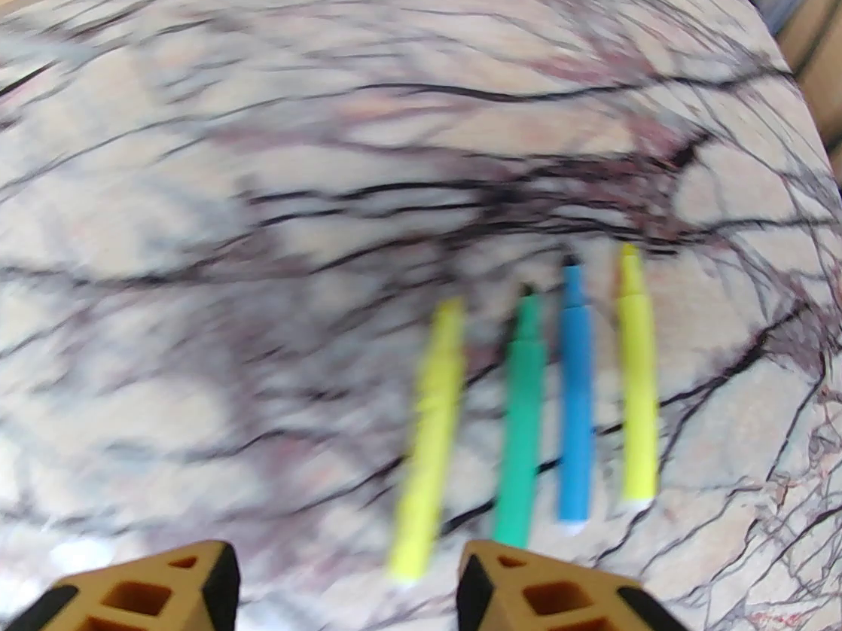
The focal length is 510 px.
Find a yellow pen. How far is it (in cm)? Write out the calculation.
Position in the image: (443, 364)
Opposite edges: (413, 437), (452, 444)
Size in the image = sqrt((452 - 413)**2 + (444 - 437)**2) = 40 px
Physical size ~ 1.5 cm
Distance = focal length * physical size / size in the image = 510 * 1.5 / 40 = 19.1 cm
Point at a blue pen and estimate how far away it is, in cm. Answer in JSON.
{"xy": [574, 318], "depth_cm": 20.0}
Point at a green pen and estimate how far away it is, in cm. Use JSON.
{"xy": [527, 348], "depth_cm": 19.7}
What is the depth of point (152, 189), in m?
0.235
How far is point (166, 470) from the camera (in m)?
0.198
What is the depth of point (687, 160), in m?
0.234
